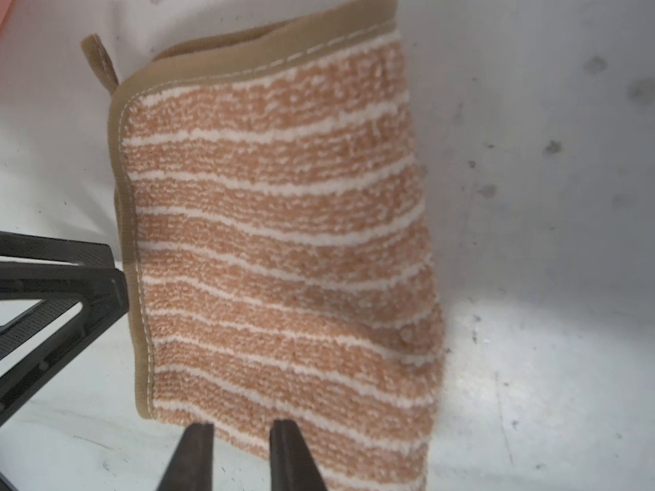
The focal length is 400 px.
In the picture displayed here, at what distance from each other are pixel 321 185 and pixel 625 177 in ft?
0.228

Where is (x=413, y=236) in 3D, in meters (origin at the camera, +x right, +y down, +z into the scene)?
(0.021, -0.002, 0.111)

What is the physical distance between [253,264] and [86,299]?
69mm

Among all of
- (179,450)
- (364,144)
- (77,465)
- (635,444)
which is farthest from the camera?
(77,465)

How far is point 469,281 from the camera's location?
0.128 m

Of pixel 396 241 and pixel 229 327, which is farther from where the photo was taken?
pixel 229 327

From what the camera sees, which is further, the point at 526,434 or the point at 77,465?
the point at 77,465

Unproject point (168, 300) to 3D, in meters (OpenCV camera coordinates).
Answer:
(-0.063, 0.020, 0.150)

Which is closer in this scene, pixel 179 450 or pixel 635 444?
pixel 179 450

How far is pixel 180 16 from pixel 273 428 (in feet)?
0.434

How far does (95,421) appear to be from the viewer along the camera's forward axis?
0.772 ft

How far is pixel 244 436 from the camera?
151mm

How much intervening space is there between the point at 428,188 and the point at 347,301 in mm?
39

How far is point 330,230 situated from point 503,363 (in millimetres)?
63

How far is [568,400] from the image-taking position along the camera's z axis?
0.419ft

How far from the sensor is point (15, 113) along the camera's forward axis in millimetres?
190

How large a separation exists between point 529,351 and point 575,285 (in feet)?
0.071

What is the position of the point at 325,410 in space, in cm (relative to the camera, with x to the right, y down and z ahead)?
(-0.2, 4.8, 13.1)

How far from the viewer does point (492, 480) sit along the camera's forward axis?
14.3 centimetres

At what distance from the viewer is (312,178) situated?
10.8 centimetres

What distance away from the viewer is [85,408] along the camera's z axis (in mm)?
237

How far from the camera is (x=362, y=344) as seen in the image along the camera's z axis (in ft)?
0.396

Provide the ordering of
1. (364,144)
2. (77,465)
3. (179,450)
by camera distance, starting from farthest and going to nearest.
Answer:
(77,465), (364,144), (179,450)
